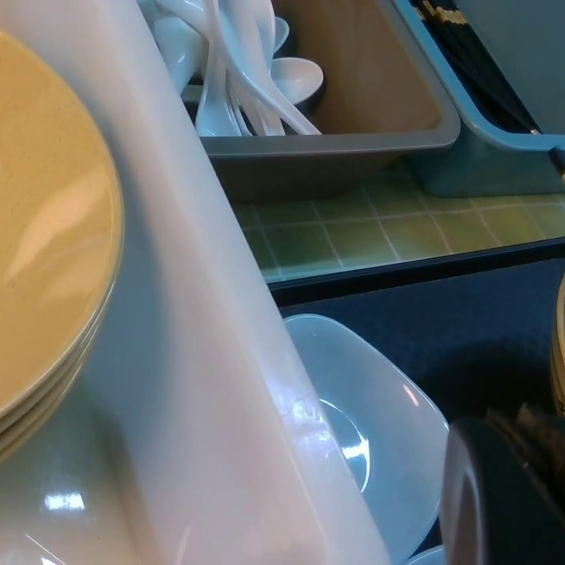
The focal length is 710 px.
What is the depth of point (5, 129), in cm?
30.4
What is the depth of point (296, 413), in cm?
22.4
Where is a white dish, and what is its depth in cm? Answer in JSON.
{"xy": [388, 422], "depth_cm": 39.5}
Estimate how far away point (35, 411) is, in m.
0.24
